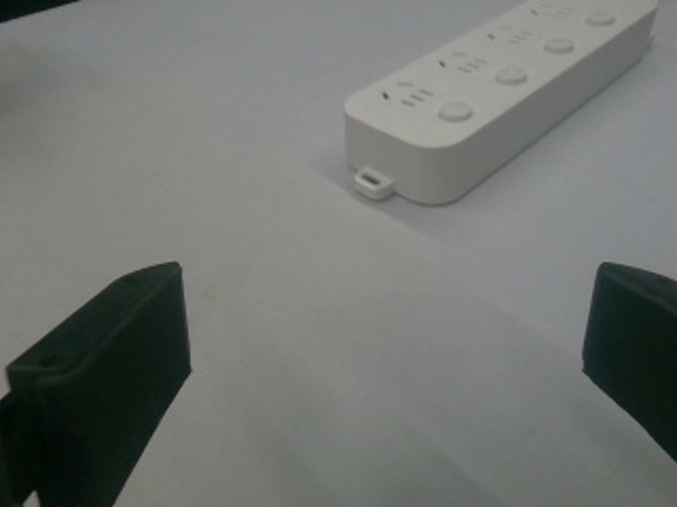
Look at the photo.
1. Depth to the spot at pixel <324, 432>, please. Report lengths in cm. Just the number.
14.0
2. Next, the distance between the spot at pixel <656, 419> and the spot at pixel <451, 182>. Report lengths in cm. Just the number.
13.4
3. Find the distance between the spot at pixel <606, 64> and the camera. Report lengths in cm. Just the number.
24.4
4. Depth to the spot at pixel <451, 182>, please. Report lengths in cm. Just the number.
19.7
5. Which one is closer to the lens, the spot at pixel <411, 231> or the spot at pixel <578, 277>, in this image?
spot at pixel <578, 277>
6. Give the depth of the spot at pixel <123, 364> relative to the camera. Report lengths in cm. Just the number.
7.0
